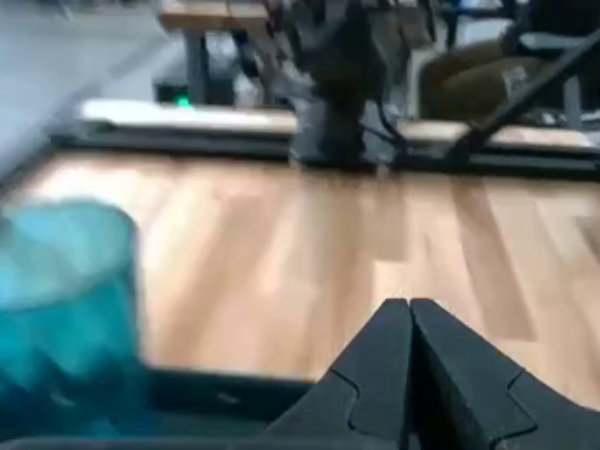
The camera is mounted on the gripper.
| pixel [565, 222] z distance from camera (m) | 0.61 |
| pixel [122, 46] z distance from camera (m) | 4.74 |
| pixel [274, 279] z distance from camera (m) | 0.52 |
| pixel [585, 2] z distance from camera (m) | 1.76 |
